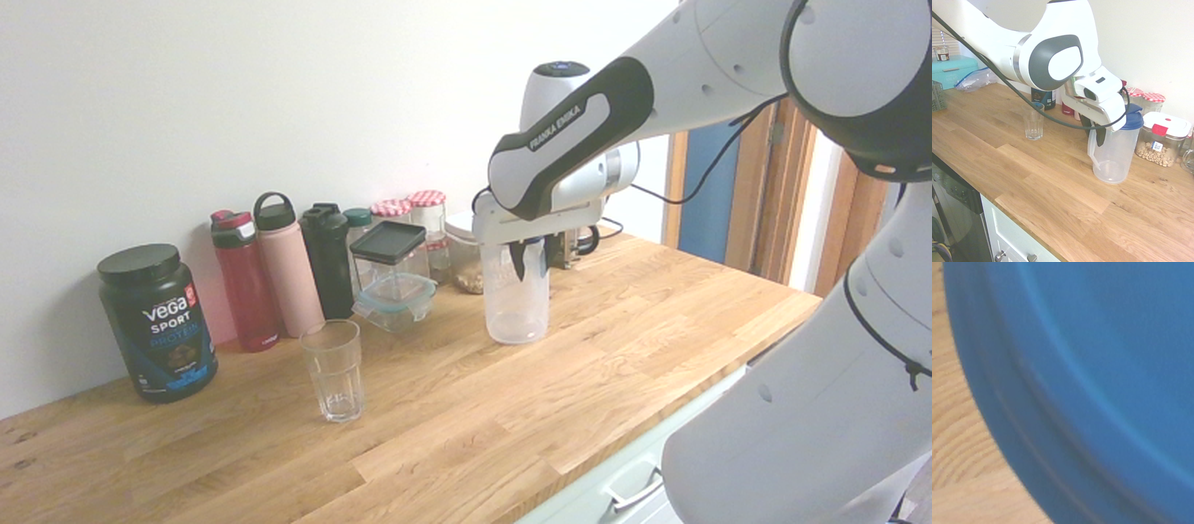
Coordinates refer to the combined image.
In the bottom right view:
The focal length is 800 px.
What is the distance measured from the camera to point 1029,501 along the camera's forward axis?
312mm

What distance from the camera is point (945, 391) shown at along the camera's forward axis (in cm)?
33.2

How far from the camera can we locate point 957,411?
32.8 centimetres

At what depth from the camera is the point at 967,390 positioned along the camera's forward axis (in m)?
0.331

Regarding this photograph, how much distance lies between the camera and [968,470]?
318 millimetres

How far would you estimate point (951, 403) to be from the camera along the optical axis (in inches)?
12.98

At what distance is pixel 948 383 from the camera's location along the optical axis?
13.11 inches

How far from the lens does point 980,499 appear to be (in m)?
0.314

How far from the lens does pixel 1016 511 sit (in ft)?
1.019
